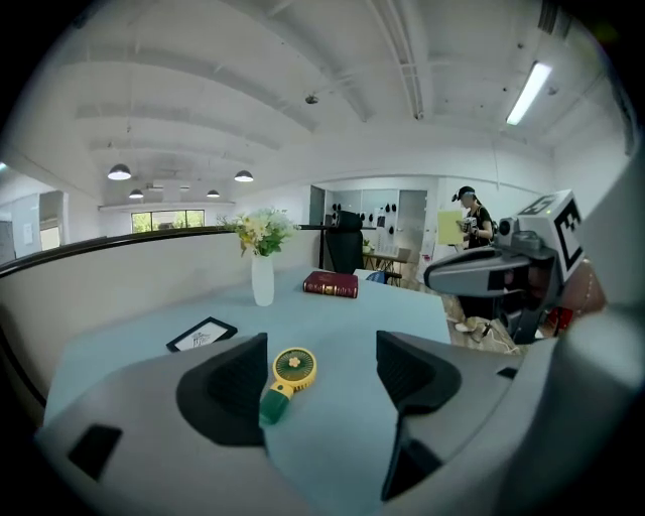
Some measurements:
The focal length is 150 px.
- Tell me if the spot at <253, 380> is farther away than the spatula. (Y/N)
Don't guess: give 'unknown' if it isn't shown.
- unknown
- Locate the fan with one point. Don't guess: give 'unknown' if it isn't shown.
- <291, 368>
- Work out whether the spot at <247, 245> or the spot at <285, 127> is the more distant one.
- the spot at <285, 127>
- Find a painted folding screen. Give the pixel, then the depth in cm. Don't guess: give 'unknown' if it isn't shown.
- unknown
